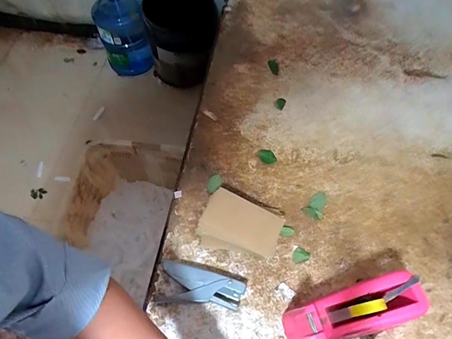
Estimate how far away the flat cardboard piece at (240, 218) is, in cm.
63.1
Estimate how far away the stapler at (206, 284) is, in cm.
58.9
